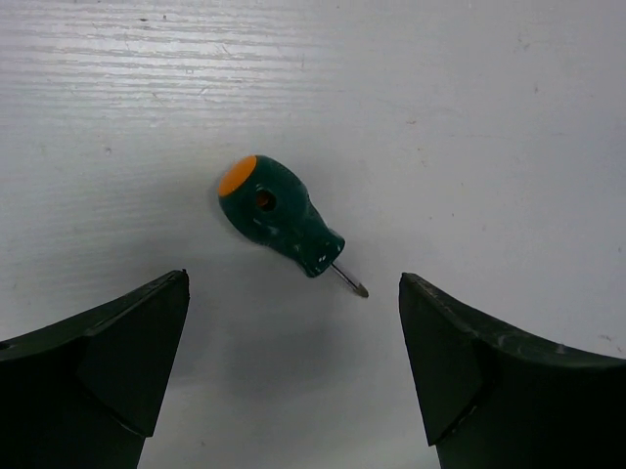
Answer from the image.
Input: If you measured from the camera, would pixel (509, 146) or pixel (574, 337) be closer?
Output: Pixel (509, 146)
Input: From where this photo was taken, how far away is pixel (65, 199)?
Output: 160 millimetres
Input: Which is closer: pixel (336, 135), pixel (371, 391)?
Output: Pixel (336, 135)
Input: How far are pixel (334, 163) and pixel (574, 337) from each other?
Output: 221 millimetres
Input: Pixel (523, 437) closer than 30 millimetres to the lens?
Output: Nope
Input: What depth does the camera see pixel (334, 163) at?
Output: 188 millimetres
